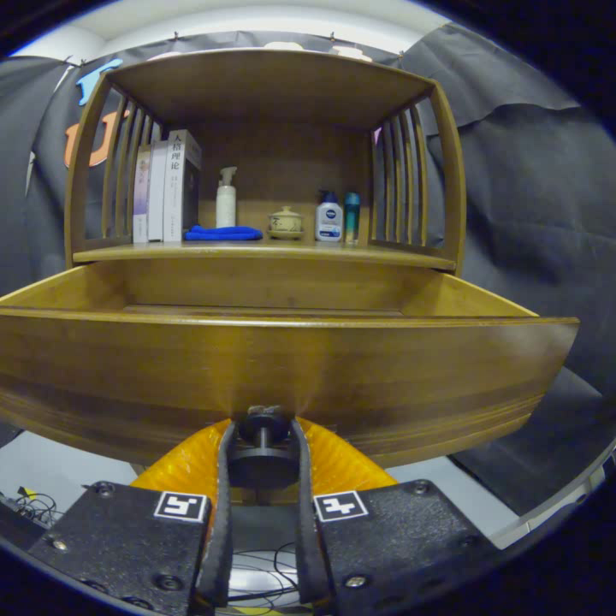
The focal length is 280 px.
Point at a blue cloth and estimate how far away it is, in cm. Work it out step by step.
Pixel: (228, 233)
Opposite edges: (186, 232), (262, 234)
Apparent span = √((262 − 186)² + (234 − 232)²) = 76 px
Actual span ≈ 14.4 cm
Depth = focal length × actual span / apparent span = 280 × 14.4 / 76 = 53.1 cm
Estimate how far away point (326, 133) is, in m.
0.540
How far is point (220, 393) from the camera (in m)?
0.138
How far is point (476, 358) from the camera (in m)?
0.136
